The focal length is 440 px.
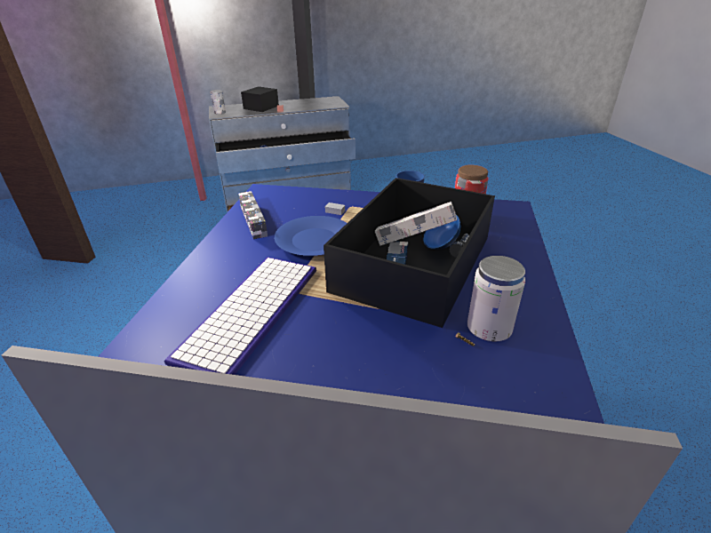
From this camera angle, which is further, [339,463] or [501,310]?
[501,310]

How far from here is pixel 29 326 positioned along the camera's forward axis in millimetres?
2046

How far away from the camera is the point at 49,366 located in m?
0.629

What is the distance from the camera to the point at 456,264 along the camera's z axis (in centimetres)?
83.2

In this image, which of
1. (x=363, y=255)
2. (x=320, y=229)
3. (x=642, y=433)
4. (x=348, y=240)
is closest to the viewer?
(x=642, y=433)

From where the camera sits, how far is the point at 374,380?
0.757 metres

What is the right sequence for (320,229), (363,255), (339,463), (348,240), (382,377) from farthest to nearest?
(320,229) > (348,240) > (363,255) > (382,377) > (339,463)

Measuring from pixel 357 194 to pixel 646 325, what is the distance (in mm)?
1530

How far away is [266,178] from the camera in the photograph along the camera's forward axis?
2716mm

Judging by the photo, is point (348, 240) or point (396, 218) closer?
point (348, 240)

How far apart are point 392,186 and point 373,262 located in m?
0.359

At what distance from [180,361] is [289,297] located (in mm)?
247

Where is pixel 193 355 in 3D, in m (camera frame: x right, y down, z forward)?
(-0.288, 0.158, 0.787)

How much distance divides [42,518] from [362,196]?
136.3 centimetres

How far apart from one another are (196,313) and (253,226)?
1.004ft

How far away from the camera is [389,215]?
118.5cm

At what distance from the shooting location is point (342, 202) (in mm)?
1325

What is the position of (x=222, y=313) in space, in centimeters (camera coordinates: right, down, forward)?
(-26.5, 9.3, 88.4)

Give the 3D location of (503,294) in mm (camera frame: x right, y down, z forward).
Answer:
(254, 48, 762)

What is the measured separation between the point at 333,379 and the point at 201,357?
0.240 meters

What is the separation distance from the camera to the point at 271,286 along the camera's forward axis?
95.3 centimetres

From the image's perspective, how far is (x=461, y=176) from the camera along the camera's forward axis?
1.141 metres

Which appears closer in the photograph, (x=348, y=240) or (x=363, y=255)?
(x=363, y=255)
